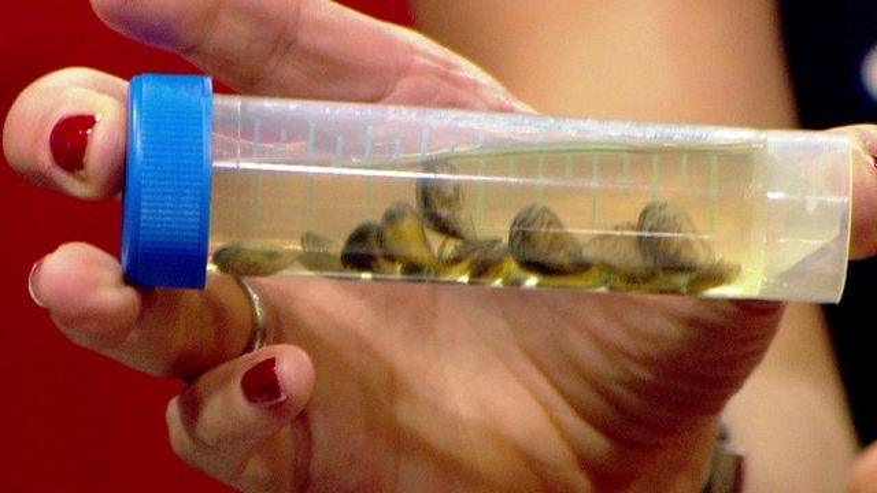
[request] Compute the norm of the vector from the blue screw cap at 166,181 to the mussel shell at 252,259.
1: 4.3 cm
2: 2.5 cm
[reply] 2
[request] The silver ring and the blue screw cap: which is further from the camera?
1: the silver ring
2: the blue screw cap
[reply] 1
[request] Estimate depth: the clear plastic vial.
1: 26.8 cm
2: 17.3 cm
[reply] 1
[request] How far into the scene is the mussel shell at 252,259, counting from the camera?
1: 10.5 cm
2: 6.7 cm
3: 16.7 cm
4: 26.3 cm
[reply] 4
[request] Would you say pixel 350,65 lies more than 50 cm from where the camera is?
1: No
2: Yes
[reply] 1
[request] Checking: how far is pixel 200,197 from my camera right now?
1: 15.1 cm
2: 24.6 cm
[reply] 2
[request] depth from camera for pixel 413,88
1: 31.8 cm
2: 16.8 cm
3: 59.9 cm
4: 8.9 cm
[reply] 1
